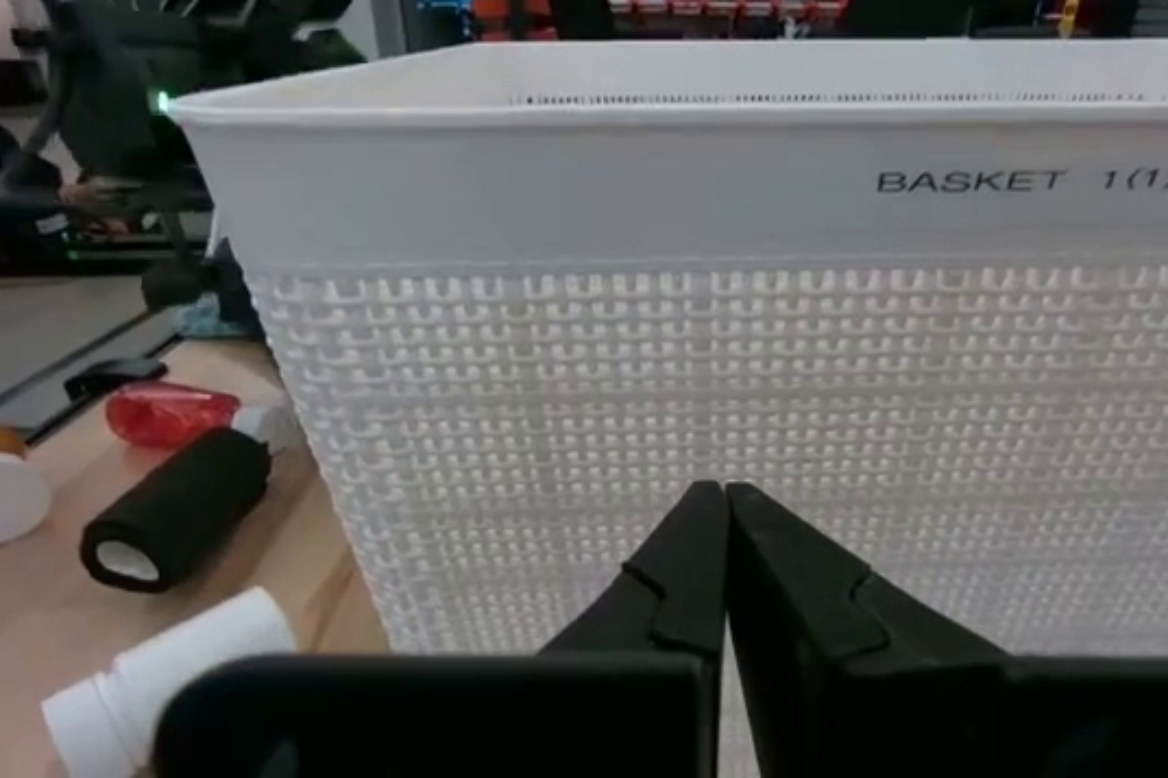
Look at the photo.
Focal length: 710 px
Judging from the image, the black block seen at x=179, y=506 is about 100 millimeters long.
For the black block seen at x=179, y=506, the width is 48 millimeters.
